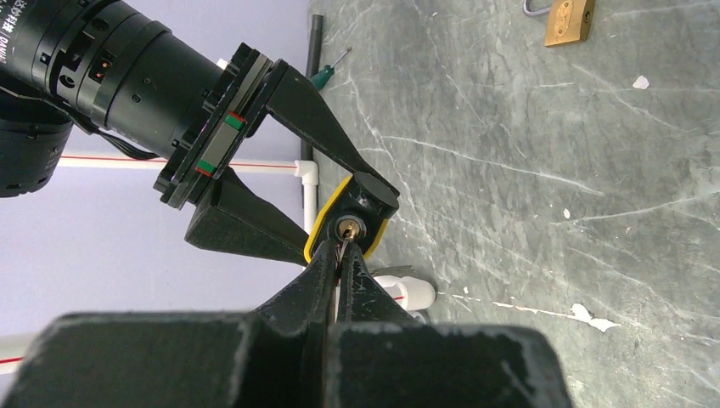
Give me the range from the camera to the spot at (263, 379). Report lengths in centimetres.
That's 3.9 cm.
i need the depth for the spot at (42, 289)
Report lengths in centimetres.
Roughly 58.2 cm from the viewpoint.
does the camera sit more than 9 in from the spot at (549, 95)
Yes.
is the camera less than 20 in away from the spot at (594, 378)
Yes.
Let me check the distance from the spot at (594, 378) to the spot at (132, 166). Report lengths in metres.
They're about 0.692 m apart.
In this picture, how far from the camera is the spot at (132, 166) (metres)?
Approximately 0.619 m.
